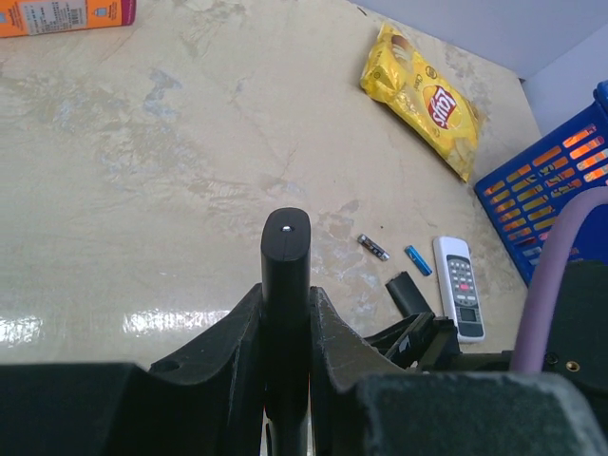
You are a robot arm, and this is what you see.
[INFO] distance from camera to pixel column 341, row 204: 17.1 inches
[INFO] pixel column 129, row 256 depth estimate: 11.9 inches
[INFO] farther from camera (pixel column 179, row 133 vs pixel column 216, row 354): pixel column 179, row 133
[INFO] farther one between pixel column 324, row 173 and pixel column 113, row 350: pixel column 324, row 173
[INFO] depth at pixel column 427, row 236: 19.2 inches
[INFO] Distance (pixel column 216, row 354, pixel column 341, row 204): 14.3 inches
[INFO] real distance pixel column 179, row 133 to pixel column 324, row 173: 6.5 inches
